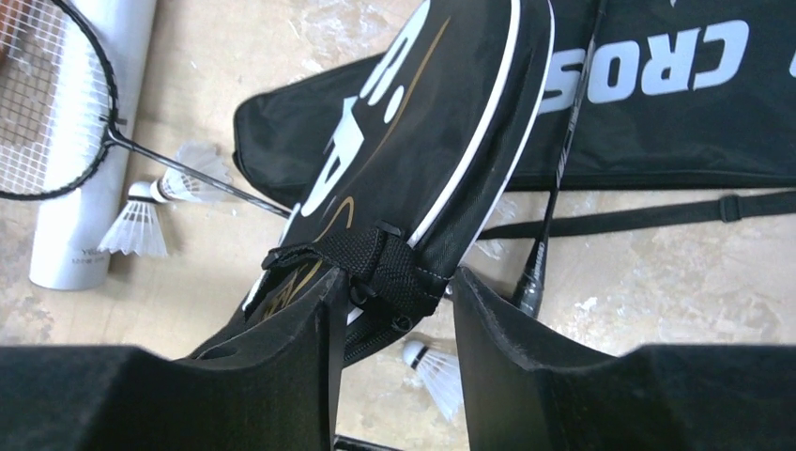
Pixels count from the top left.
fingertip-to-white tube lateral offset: 323 millimetres to the left
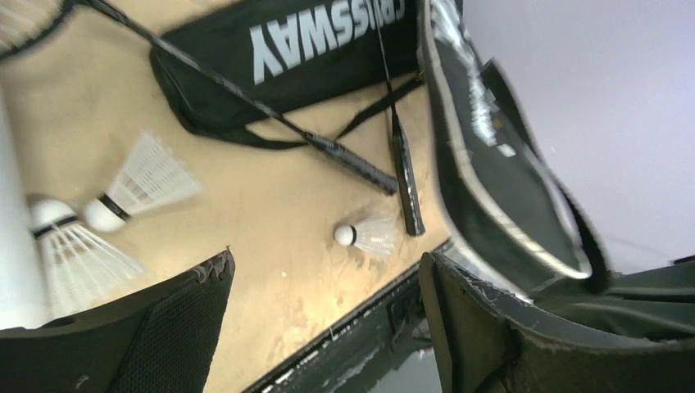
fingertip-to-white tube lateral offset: 187 millimetres to the left
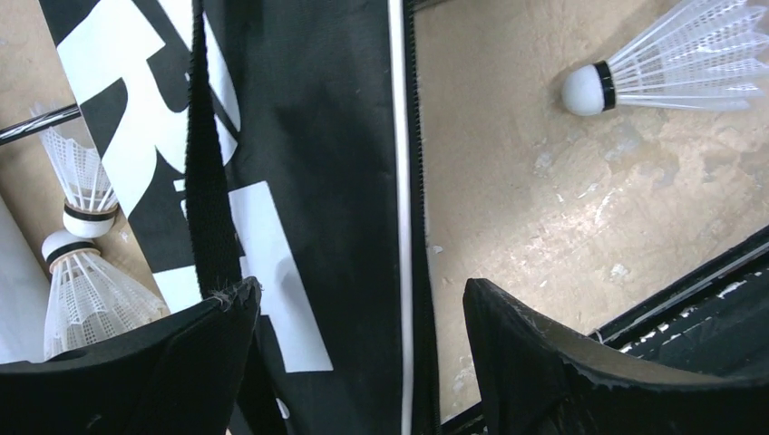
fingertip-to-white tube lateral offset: 218 millimetres to the left
